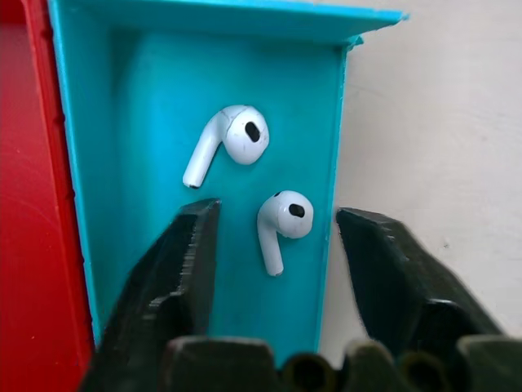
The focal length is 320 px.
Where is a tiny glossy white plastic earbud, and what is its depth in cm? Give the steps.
Pixel: (287, 212)
Opposite edges: (262, 253), (301, 195)
Size in pixels = sqrt((301 - 262)^2 + (253 - 195)^2) = 70 px
Actual size: about 2.4 cm
Distance = focal length * actual size / size in pixels = 320 * 2.4 / 70 = 11.0 cm
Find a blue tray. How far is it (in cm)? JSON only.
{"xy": [149, 69], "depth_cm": 10.2}
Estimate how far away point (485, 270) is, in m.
0.131
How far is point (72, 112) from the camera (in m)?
0.078
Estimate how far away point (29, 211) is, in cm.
10.8
